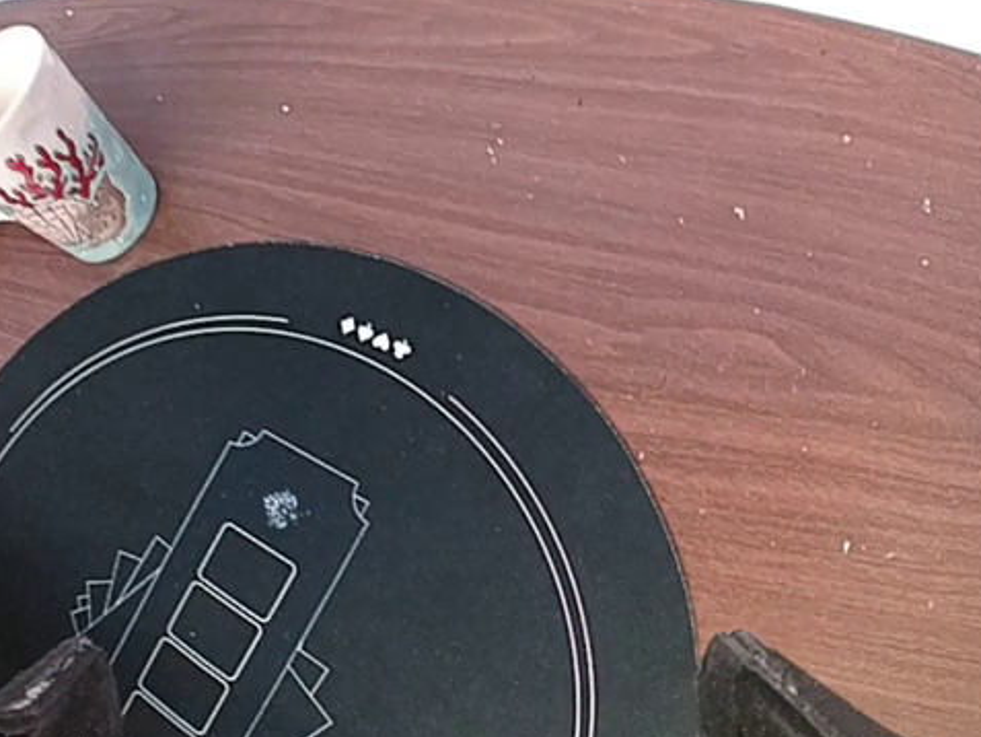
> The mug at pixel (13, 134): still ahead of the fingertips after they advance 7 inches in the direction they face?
yes
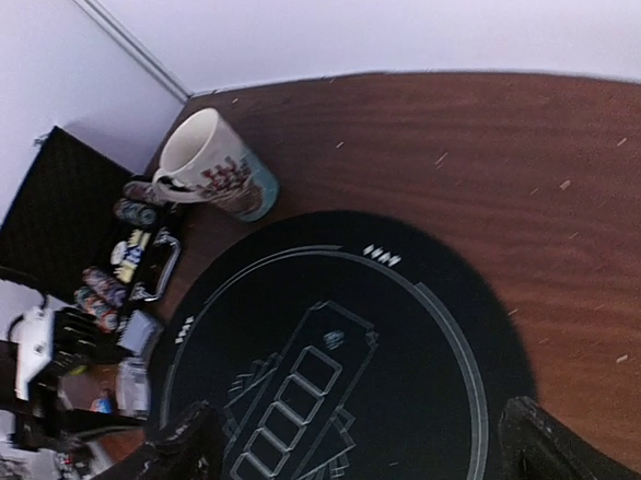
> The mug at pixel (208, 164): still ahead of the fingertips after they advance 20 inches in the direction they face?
no
